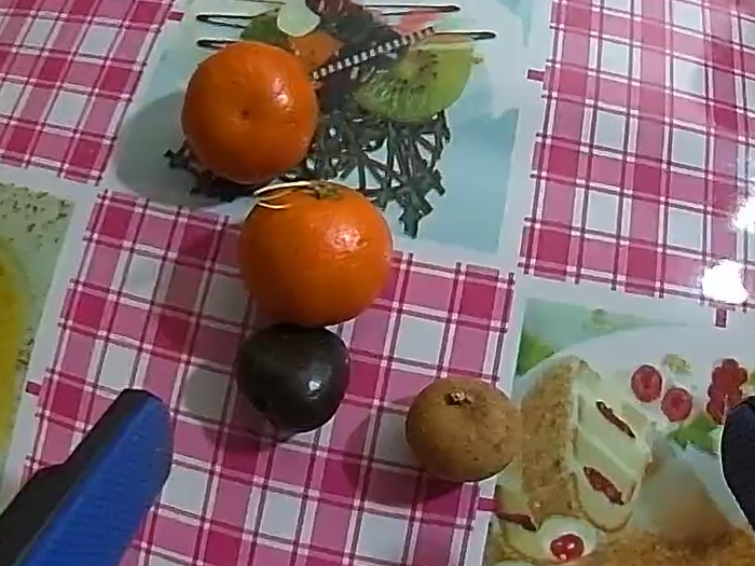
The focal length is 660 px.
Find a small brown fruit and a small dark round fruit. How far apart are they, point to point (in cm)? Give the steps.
Small brown fruit: pixel (463, 427), depth ≈ 14.0 cm
Small dark round fruit: pixel (289, 373), depth ≈ 14.3 cm
Offset across the image ≈ 4.0 cm
Depth offset = 14.3 - 14.0 = 0.3 cm
Total distance = sqrt(offset across the image^2 + depth offset^2) = sqrt(4.0^2 + 0.3^2) = 4.0 cm
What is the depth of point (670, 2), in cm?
21.3
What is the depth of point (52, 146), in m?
0.178
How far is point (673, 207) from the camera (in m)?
0.186
